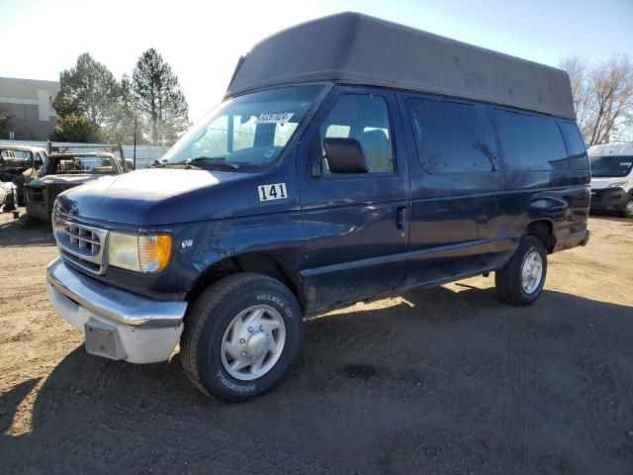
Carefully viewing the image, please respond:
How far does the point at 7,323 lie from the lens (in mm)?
4266

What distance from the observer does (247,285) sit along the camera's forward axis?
292 cm

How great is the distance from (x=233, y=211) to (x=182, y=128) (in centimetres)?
4899

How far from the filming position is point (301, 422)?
114 inches

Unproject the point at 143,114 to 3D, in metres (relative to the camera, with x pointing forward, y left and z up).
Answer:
(47.69, 18.13, 12.94)

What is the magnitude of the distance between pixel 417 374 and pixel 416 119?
6.95ft

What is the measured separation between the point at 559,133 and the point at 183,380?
504 centimetres

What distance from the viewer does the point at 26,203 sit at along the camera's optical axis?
10445mm

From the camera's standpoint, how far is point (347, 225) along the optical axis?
3.36 metres

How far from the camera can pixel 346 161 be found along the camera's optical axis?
3.11m

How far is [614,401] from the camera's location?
3342 mm

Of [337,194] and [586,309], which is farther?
[586,309]

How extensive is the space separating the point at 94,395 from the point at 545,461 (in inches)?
114

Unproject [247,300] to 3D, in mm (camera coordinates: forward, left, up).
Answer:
(2920, 442, -404)

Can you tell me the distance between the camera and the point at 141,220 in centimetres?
259

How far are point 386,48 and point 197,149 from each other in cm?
175

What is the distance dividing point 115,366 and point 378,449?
208 centimetres

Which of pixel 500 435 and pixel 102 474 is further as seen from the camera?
pixel 500 435

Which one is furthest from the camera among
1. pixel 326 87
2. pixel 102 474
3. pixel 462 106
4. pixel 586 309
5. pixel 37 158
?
pixel 37 158

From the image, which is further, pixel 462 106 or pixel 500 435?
pixel 462 106

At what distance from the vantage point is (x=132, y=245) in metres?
2.66

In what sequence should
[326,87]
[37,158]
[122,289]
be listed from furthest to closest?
1. [37,158]
2. [326,87]
3. [122,289]

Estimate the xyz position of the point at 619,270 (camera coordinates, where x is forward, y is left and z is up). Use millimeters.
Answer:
(7680, -5129, -561)
